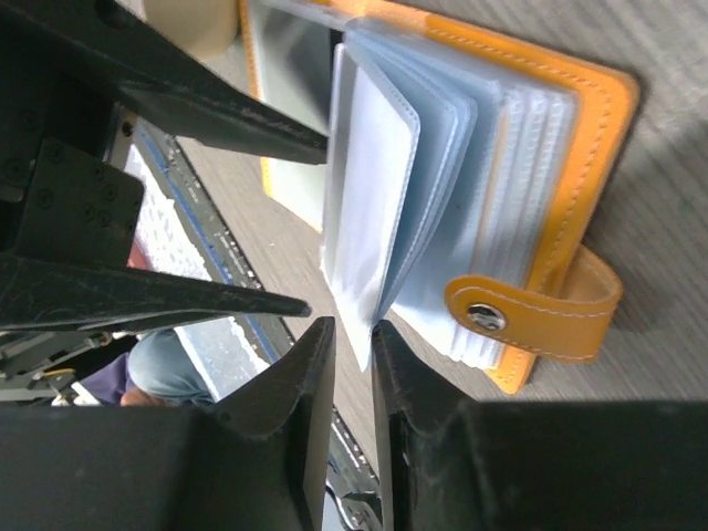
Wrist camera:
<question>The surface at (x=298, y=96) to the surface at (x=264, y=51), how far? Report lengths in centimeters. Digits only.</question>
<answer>2.4</answer>
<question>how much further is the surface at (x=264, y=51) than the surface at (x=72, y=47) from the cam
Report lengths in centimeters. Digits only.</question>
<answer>6.4</answer>
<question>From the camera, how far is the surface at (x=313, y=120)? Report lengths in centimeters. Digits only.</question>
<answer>18.4</answer>
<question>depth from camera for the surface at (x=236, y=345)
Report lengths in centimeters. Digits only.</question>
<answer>48.3</answer>
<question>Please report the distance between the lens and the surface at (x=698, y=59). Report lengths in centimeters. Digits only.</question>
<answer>8.3</answer>
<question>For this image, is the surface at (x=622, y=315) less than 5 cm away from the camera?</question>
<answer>Nope.</answer>
